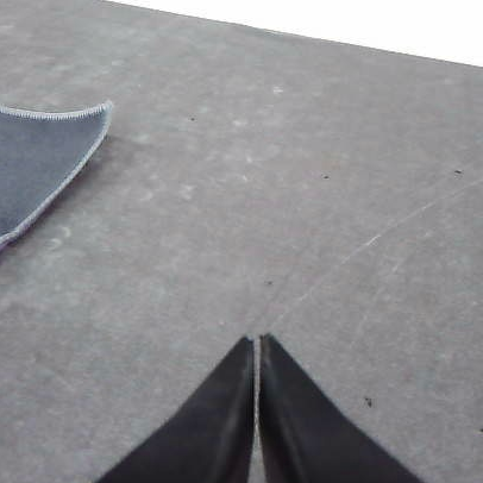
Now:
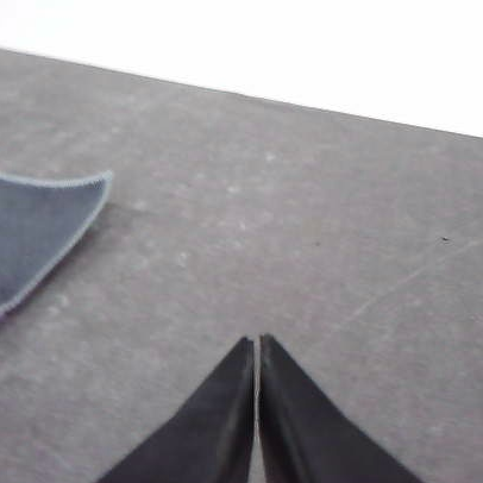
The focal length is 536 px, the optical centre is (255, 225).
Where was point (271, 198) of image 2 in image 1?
[278, 131]
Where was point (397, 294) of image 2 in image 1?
[408, 226]
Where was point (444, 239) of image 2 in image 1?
[457, 172]
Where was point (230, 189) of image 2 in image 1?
[236, 123]
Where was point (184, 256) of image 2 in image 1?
[190, 189]
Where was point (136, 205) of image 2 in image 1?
[138, 138]
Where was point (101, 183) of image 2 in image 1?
[102, 115]
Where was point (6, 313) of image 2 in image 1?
[8, 243]
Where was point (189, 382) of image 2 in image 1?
[195, 310]
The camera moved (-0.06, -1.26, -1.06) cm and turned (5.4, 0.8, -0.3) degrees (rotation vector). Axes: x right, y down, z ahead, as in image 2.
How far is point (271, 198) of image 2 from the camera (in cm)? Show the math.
Match in image 1: (278, 131)
Lens distortion: small
Corrected for the turn = (278, 131) rotated by (-5.4, -0.8, 0.3) degrees = (271, 183)
Shift in y = 183 − 198 = -15 px
Pixels from centre = 183 − 225 = -42 px
Depth = (focal length × move down − pixels from centre × move ahead) ÷ shift = (536 × (-1.26) − (-42) × (-1.06)) ÷ (-15) = (-675.36 − 44.52) ÷ (-15) = -719.88 ÷ (-15) = 48.0 cm
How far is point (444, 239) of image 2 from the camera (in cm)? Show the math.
Match in image 1: (457, 172)
Lens distortion: small
Corrected for the turn = (457, 172) rotated by (-5.4, -0.8, 0.3) degrees = (448, 224)
Shift in y = 224 − 239 = -15 px
Pixels from centre = 224 − 225 = -1 px
Depth = (focal length × move down − pixels from centre × move ahead) ÷ shift = (536 × (-1.26) − (-1) × (-1.06)) ÷ (-15) = (-675.36 − 1.06) ÷ (-15) = -676.42 ÷ (-15) = 45.1 cm
